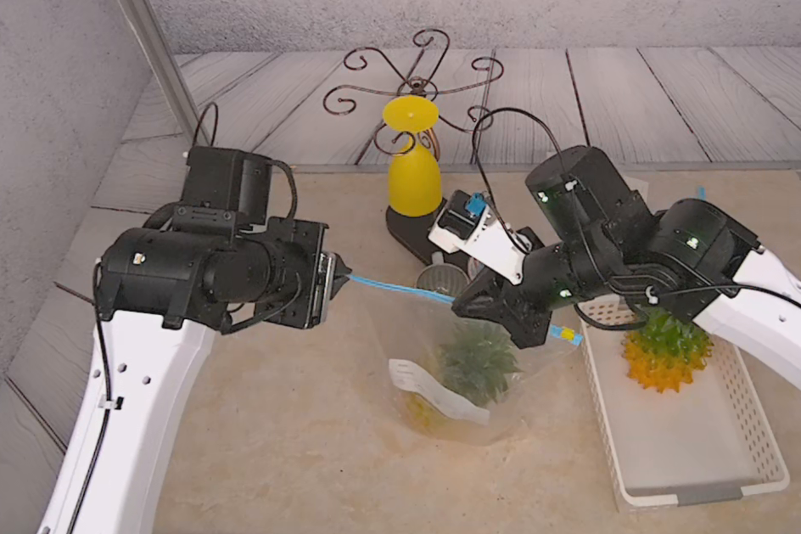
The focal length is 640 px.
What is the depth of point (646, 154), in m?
1.25
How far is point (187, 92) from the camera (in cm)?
112.7
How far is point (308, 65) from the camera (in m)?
1.10
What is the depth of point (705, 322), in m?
0.47
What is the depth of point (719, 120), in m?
1.20
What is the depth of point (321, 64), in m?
1.09
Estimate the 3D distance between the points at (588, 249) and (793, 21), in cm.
76.6
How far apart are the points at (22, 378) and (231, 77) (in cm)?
57.4
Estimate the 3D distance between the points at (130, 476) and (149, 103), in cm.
82.5
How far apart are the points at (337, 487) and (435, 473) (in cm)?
13.2
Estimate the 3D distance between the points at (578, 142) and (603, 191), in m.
0.75
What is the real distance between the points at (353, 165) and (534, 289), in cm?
78.8
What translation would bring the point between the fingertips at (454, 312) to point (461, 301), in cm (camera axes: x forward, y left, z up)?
-2.1, -0.8, 1.4
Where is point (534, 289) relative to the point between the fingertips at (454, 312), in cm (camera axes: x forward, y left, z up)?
-8.1, -7.4, 3.3
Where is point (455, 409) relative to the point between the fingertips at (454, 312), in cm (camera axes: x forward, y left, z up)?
10.6, 0.4, -13.0
